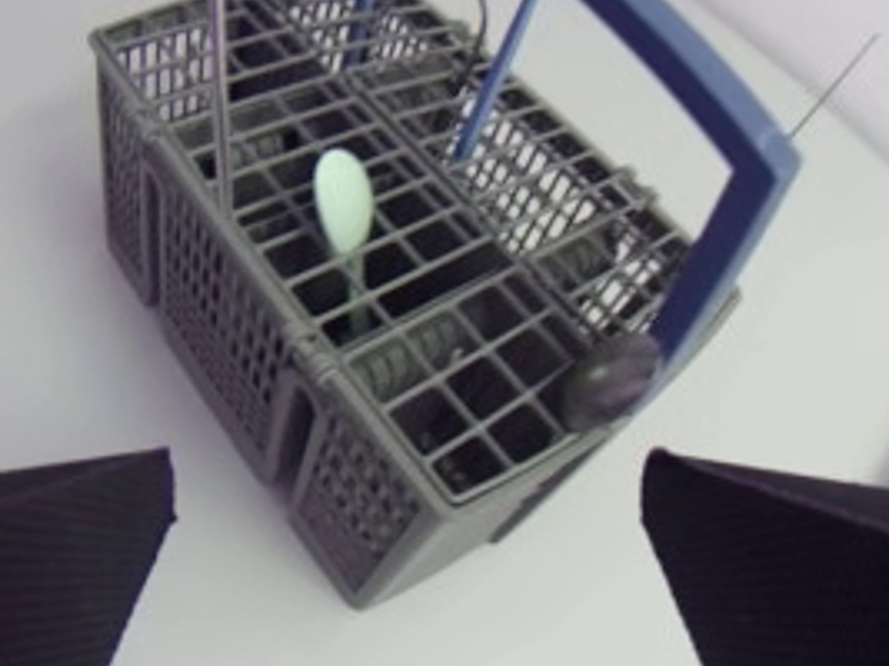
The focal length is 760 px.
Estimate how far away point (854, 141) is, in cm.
63.5
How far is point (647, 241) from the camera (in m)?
0.257
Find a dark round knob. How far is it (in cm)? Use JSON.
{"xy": [607, 371], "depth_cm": 18.7}
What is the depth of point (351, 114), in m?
0.257
